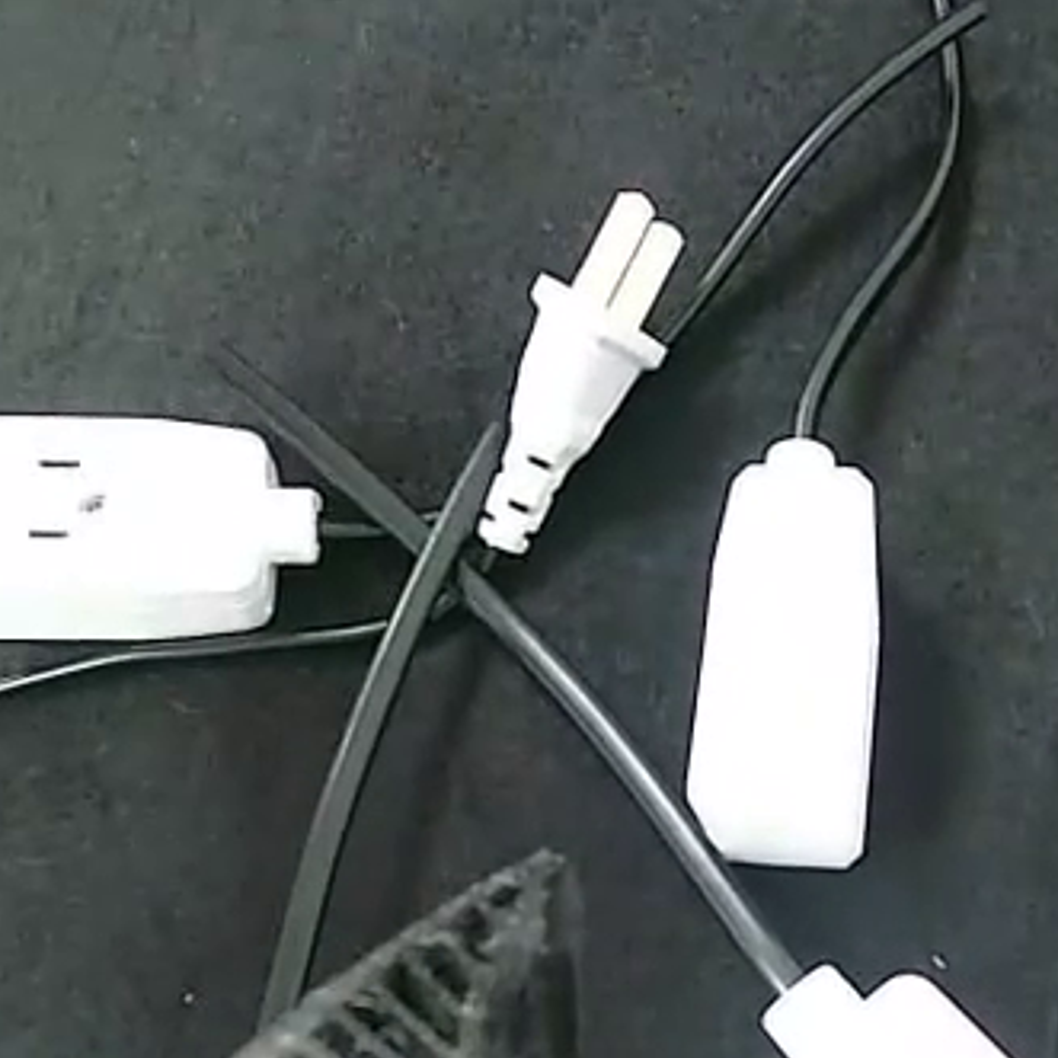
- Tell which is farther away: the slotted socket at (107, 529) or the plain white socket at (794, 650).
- The slotted socket.
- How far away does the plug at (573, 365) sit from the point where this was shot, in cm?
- 21cm.
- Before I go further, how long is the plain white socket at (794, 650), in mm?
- 57mm.
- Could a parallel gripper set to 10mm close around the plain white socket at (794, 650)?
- Nope.
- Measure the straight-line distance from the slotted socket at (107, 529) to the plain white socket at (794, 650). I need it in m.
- 0.10m.
